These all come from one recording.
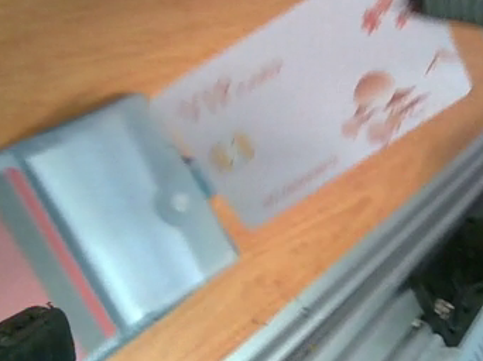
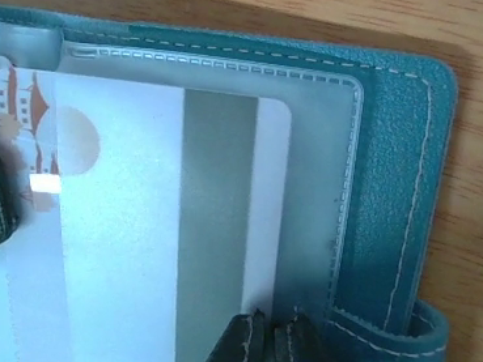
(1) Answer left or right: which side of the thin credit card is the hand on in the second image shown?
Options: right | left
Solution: right
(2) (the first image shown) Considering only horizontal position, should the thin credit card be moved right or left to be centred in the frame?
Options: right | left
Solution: left
